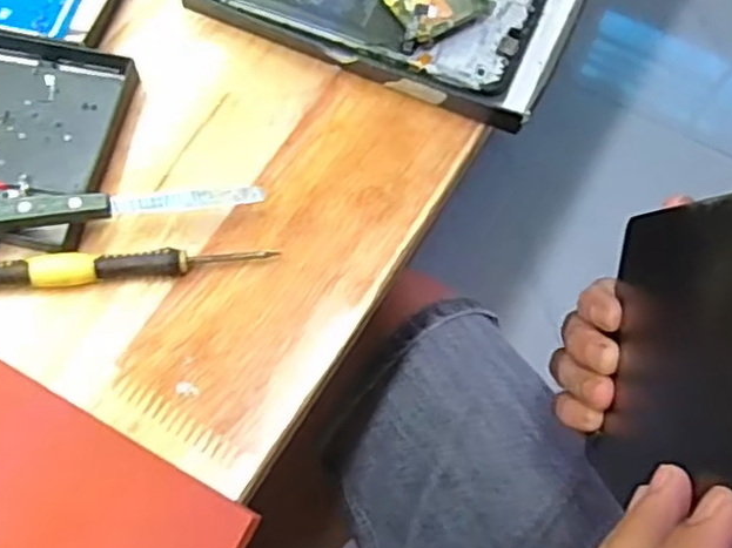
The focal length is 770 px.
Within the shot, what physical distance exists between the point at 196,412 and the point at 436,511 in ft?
0.69

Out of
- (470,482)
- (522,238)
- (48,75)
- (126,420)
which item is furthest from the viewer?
(522,238)

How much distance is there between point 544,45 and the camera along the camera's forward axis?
370 millimetres

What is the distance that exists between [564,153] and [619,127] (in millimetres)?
111

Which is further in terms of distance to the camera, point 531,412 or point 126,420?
point 531,412

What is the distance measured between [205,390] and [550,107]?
989mm

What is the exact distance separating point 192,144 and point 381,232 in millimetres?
97

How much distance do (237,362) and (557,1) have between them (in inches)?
9.18

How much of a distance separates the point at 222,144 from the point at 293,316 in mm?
89

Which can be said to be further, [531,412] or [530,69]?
[531,412]

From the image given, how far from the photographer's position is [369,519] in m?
0.49

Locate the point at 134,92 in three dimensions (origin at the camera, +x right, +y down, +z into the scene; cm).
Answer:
(-10.8, -8.4, 34.5)

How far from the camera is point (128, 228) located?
0.33 metres

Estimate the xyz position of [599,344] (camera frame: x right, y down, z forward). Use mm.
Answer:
(110, 33, 377)

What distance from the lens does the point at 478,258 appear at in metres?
1.14

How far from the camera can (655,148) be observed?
1228 mm

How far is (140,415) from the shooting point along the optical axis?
0.30 m

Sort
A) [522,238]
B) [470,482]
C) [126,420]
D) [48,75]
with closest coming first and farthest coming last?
[126,420]
[48,75]
[470,482]
[522,238]

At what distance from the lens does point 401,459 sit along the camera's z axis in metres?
0.47

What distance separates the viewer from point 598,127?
3.977ft

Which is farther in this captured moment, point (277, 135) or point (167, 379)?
point (277, 135)

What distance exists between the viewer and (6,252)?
0.31 metres

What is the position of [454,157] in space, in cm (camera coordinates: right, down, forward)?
(3.9, -5.3, 34.9)
